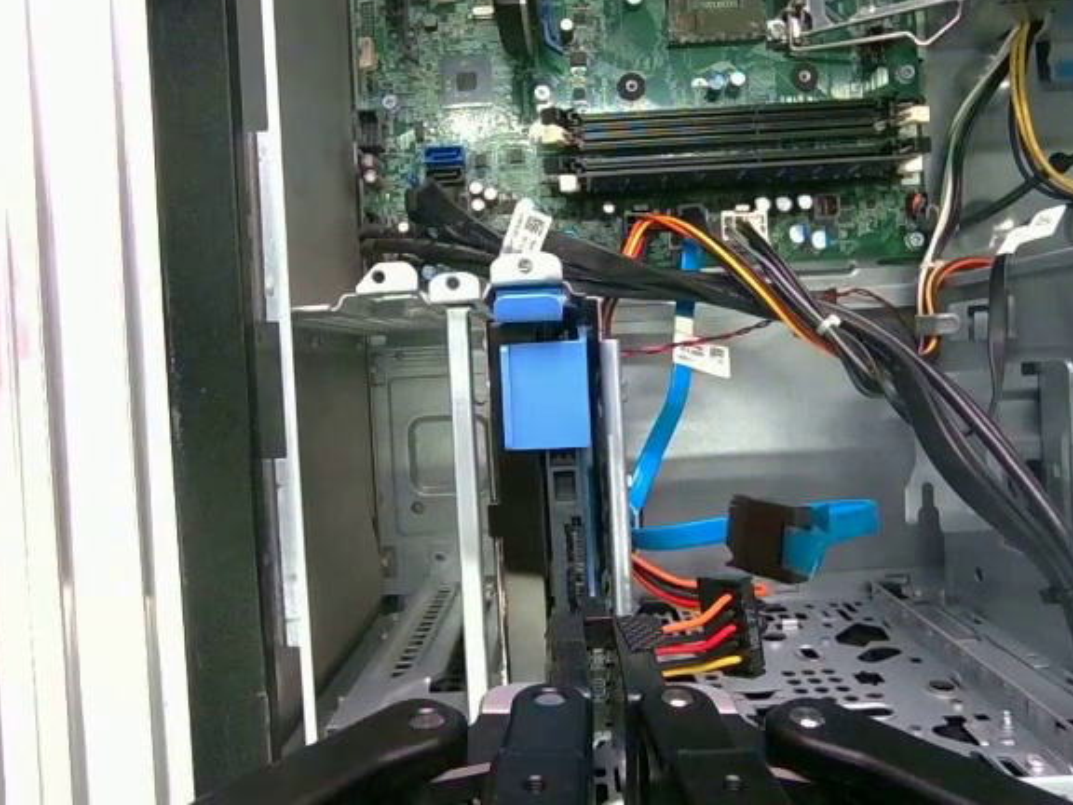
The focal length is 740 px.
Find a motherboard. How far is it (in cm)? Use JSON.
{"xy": [608, 68], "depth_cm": 32.2}
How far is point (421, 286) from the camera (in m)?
0.183
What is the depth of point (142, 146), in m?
0.345
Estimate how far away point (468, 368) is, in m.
0.185
